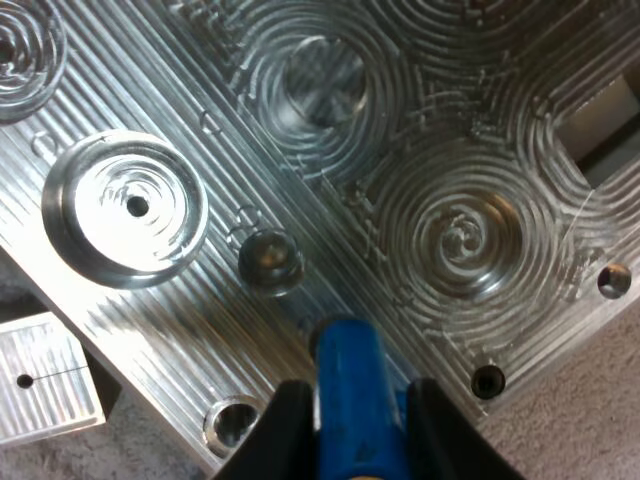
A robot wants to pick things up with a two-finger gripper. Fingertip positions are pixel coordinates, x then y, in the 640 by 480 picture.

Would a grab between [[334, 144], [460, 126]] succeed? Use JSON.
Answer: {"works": false, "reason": "finger_hits_object"}

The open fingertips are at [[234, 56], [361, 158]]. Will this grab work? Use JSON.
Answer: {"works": true}

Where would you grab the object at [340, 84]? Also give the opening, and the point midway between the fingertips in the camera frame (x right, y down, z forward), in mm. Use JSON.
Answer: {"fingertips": [[234, 98], [384, 91]], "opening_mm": 36, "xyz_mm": [-4, -37, 145]}

